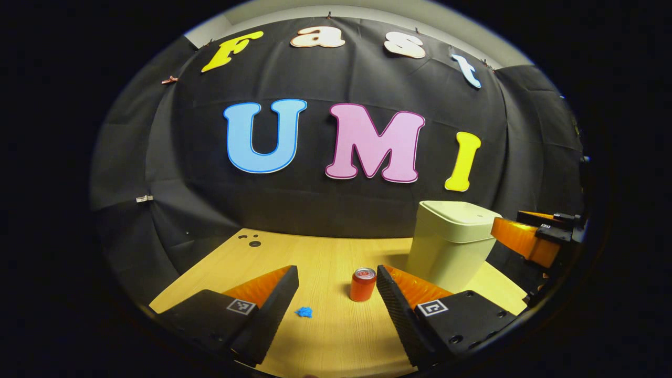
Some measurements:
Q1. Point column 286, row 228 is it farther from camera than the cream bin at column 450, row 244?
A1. Yes.

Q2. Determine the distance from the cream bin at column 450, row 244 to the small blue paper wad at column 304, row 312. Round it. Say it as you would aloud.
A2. Thirty-eight centimetres.

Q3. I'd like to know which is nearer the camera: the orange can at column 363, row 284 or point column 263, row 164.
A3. The orange can at column 363, row 284.

